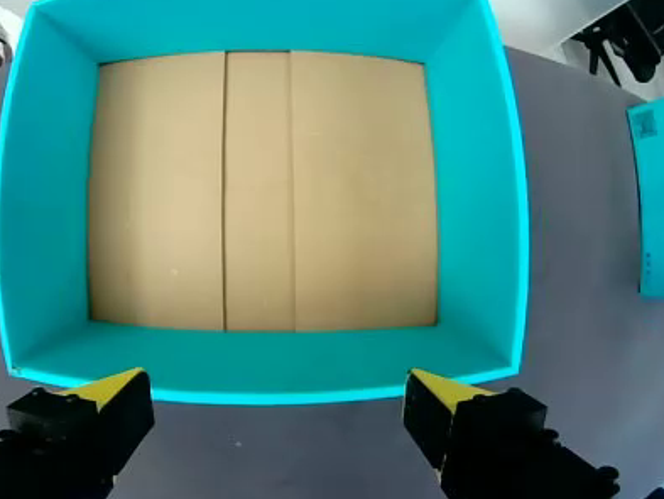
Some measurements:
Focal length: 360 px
Depth reading at the surface at x=120, y=345 in millimetres? -> about 251 millimetres
how far away is the surface at x=252, y=237 from the camera in this shot
In millimetres, please. -> about 324 millimetres
What is the depth value of the surface at x=134, y=207 in millimetres? -> about 305 millimetres
How far is the surface at x=445, y=325 from where the picture was taken in millimetres? -> about 338 millimetres
At what distance from the camera does the surface at x=147, y=65 appear in millimetres? -> about 299 millimetres
How much is the distance from the surface at x=445, y=325 to the surface at x=120, y=345 in millimetres? -> about 299 millimetres
200 millimetres — is the surface at x=205, y=332 closer than that to the camera? True or false? -> false
The surface at x=237, y=139 is less than 100 millimetres from camera, true? True or false? -> false
